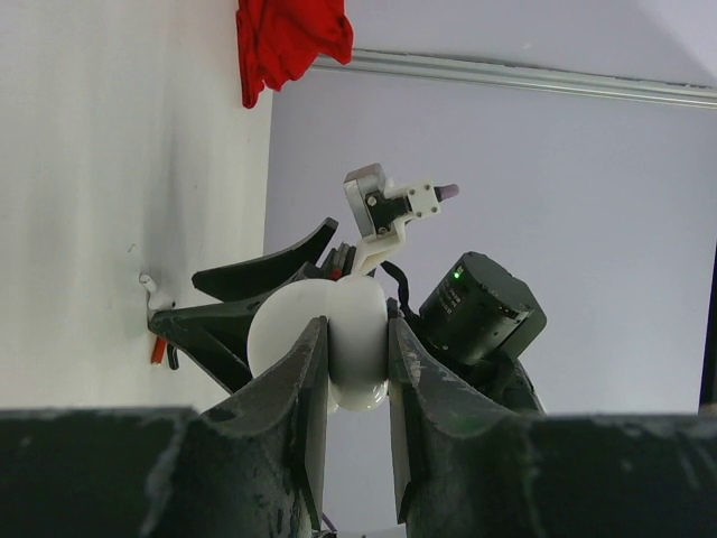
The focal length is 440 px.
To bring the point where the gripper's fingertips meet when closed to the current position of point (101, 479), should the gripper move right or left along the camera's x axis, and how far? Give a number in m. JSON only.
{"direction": "left", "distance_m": 0.017}

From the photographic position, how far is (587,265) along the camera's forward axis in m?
0.863

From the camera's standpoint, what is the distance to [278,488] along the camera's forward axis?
6.2cm

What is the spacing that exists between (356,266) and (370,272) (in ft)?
0.040

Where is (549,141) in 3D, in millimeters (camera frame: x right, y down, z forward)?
(360, -247, 849)

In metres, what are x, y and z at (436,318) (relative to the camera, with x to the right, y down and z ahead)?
(0.046, 0.033, 0.284)

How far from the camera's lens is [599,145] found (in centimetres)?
85.7

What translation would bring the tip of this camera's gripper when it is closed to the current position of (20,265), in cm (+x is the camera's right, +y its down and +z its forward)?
(-12.7, -2.0, 1.2)

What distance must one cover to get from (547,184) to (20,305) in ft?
2.826

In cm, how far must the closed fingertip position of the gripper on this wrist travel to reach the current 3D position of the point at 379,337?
1.1

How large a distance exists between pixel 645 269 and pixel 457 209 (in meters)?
0.406

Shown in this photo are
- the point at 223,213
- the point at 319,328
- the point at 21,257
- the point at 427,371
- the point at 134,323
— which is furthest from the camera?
the point at 223,213

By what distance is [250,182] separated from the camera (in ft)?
1.964

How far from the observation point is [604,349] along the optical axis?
87.2 centimetres

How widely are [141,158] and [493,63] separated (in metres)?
0.749

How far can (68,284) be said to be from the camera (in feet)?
0.632

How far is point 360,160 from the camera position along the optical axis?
82.3 cm

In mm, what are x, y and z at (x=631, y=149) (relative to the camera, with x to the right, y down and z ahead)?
(530, -236, 862)

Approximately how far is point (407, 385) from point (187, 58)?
1.073 feet

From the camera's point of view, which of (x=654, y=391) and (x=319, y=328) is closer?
(x=319, y=328)

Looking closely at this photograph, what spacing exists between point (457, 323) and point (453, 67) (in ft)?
2.259

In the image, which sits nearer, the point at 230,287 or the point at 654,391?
the point at 230,287

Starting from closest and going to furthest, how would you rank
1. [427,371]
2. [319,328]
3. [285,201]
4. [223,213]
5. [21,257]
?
[427,371] < [319,328] < [21,257] < [223,213] < [285,201]

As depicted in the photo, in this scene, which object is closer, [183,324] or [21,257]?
[21,257]

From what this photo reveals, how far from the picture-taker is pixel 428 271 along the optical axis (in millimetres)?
840

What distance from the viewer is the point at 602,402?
876 millimetres

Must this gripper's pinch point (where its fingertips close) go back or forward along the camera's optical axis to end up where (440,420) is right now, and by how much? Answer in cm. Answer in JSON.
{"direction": "back", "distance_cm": 8.3}
